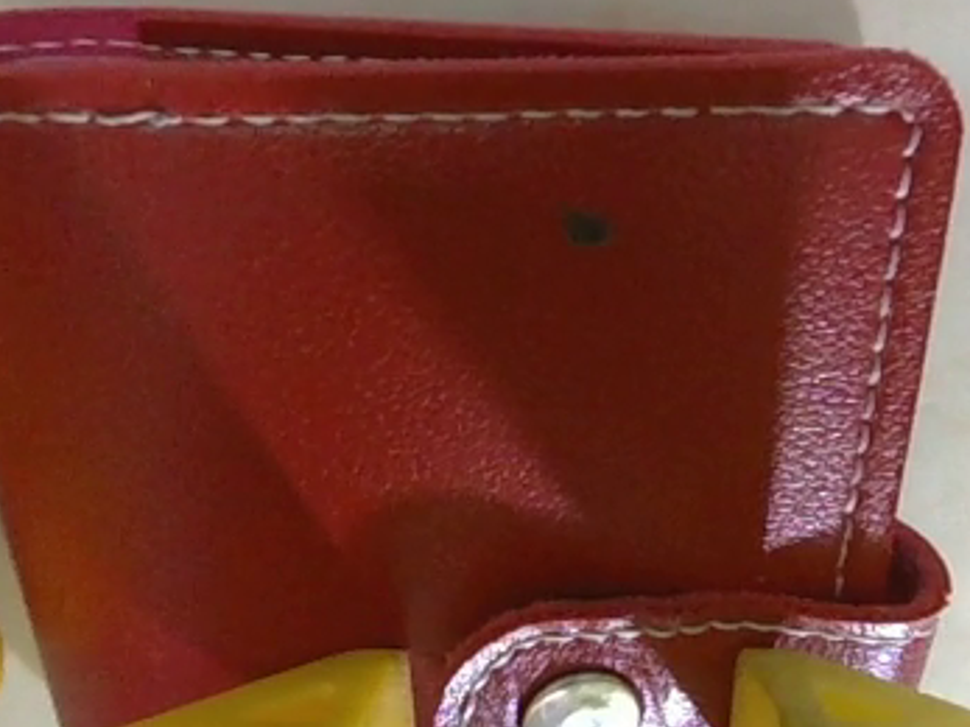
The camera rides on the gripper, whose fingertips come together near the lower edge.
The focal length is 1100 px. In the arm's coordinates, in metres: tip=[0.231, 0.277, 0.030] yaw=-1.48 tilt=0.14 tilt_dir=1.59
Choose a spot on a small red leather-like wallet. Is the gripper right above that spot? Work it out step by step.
Small red leather-like wallet: pixel (490, 353)
Where the gripper would land: (577, 706)
Offset right in the picture ≈ -0.006 m
Offset up in the picture ≈ 0.037 m
Picture right, in the arm's axes = (cos(yaw), sin(yaw)) = (cos(-1.48), sin(-1.48)) = (0.091, -0.996)
Picture up, in the arm's axes = (-sin(yaw), cos(yaw)) = (0.996, 0.091)
Move = offset right × picture right + offset up × picture up = -0.006 × (0.091, -0.996) + 0.037 × (0.996, 0.091) = (0.036, 0.009) m
Target = tip + move = (0.231, 0.277) + (0.036, 0.009) = (0.267, 0.286) m
Distance to move = √(0.036² + 0.009²) = 0.037 m
Lined up (within 0.02 m)? 0.037 ≥ 0.02, so no
